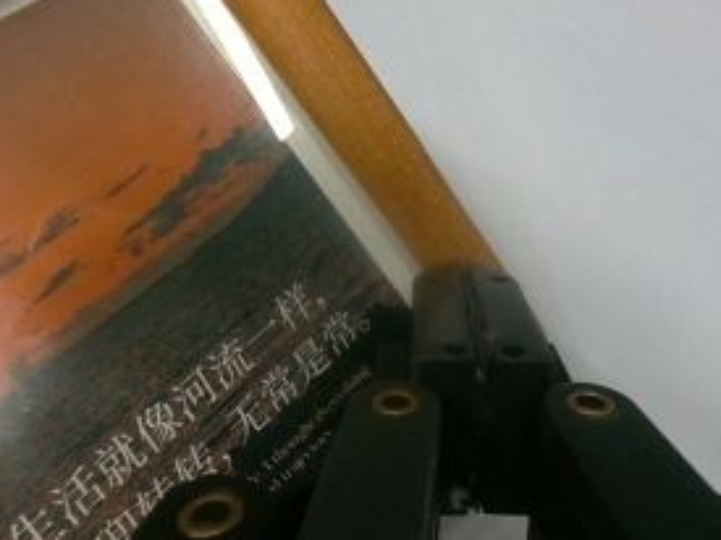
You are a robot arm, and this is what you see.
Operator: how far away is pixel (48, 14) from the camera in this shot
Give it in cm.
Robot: 15.4 cm.
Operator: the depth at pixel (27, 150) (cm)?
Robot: 13.4 cm.
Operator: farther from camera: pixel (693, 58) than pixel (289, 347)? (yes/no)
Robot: Yes.
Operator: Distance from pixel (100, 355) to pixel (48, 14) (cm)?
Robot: 9.5 cm.
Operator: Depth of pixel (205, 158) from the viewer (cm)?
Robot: 14.0 cm.
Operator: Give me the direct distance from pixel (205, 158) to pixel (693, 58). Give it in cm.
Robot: 15.8 cm.
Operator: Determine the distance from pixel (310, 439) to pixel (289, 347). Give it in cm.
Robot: 2.1 cm.
